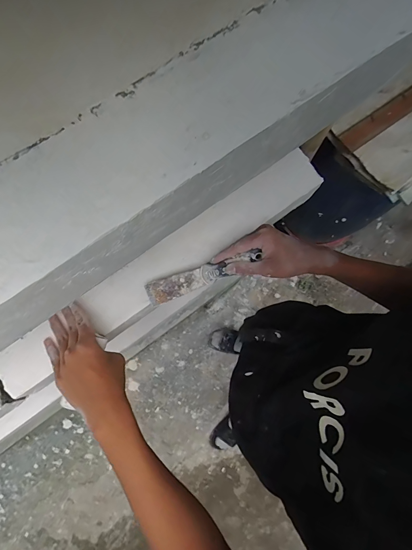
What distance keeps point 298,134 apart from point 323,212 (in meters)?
0.986

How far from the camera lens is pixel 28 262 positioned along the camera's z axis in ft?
0.649

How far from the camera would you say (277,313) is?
1.932 ft

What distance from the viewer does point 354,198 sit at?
102.3 cm

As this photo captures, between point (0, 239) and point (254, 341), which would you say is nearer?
point (0, 239)

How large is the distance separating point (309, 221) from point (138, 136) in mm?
1160

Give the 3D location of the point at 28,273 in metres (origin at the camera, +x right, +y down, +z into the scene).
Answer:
(-0.114, -0.001, 0.196)

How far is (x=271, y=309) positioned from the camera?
63.5 centimetres

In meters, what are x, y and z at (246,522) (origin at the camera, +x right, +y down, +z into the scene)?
(0.171, 1.050, 1.302)

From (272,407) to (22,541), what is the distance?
1.553 metres

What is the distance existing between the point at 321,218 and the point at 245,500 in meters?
1.242

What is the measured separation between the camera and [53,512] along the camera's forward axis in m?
1.325

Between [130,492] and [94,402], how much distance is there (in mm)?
112

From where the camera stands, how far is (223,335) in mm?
1464

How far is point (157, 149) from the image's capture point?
0.219 m

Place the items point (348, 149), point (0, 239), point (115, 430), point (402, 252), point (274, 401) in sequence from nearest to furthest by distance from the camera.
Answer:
point (0, 239)
point (115, 430)
point (274, 401)
point (348, 149)
point (402, 252)

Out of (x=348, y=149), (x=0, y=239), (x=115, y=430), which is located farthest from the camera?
(x=348, y=149)

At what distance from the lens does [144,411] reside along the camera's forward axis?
1417 millimetres

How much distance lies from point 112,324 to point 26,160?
299mm

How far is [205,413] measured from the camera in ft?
4.646

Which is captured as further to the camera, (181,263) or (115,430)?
(181,263)

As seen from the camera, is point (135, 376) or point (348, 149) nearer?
point (348, 149)

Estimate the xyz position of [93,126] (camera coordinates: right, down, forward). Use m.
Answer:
(-0.081, -0.107, 0.221)
